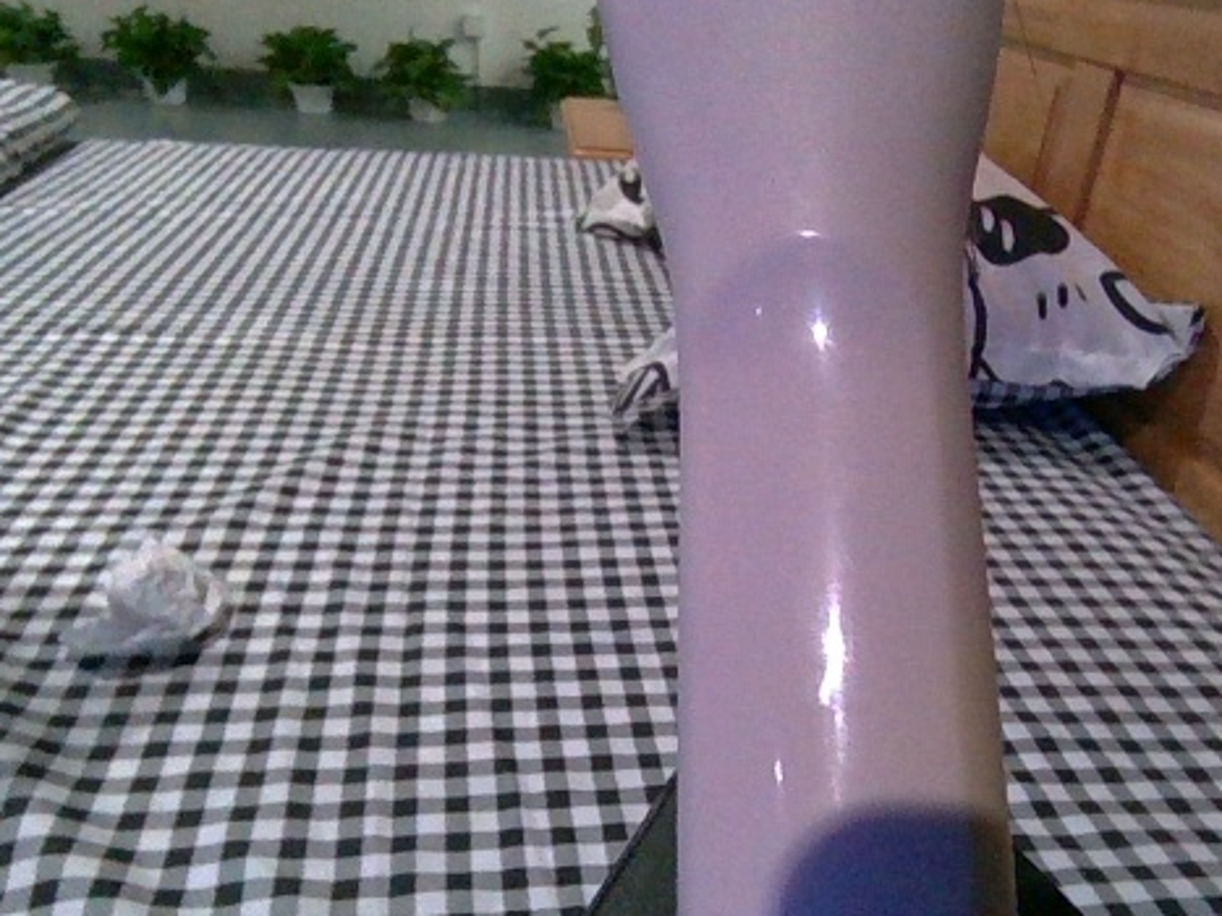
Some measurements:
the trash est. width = 5.0 centimetres.
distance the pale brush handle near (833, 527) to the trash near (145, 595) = 51.0 centimetres.
